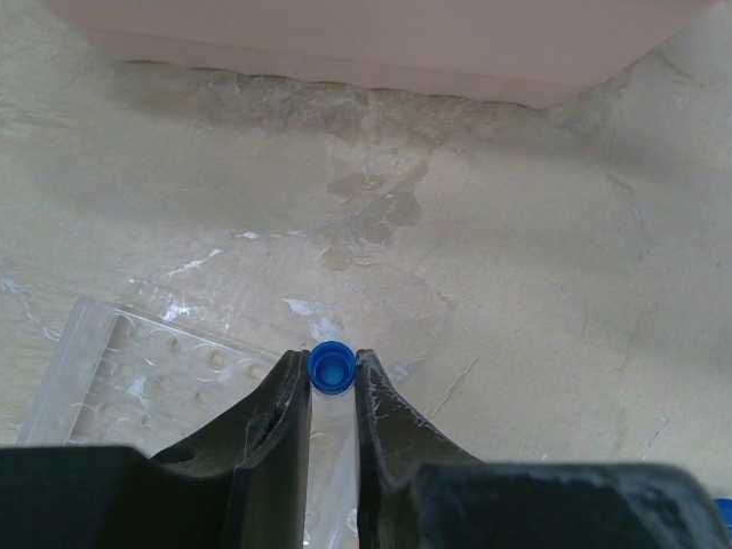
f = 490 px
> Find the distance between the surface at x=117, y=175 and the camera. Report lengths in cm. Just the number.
23.7
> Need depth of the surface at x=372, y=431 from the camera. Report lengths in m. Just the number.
0.085
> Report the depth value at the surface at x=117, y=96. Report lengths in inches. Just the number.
9.5
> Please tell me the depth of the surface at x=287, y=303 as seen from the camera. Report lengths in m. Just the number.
0.239
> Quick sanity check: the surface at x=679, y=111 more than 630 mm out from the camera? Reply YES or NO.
NO
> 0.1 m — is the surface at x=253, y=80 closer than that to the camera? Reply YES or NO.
NO
